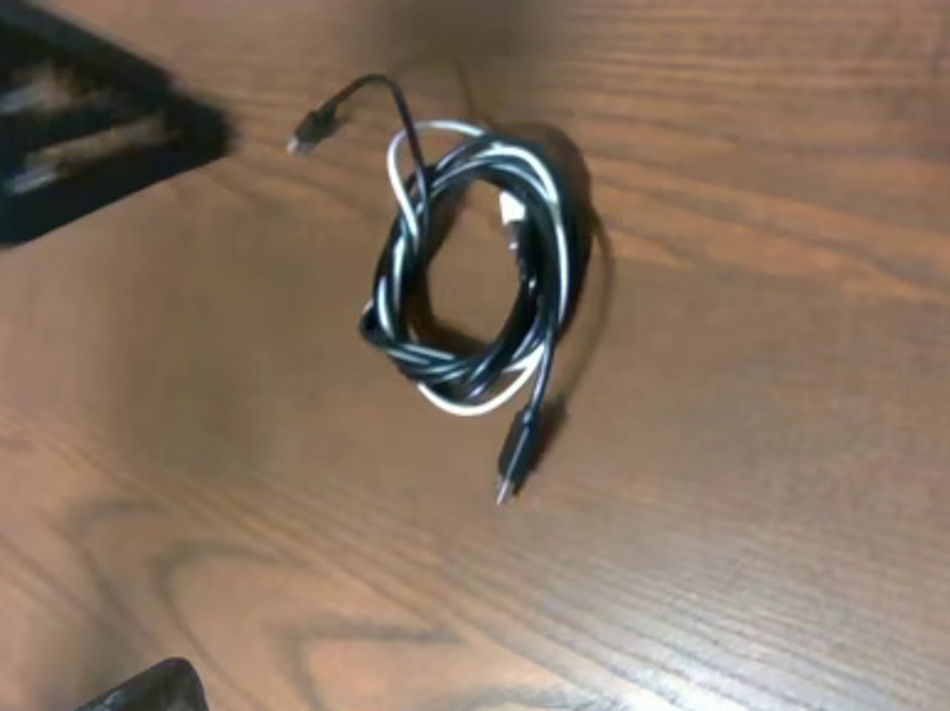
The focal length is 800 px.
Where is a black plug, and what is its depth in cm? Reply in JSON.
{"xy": [520, 451], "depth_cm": 34.1}
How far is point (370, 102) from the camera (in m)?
0.421
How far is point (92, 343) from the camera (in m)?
0.512
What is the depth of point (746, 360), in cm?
31.0
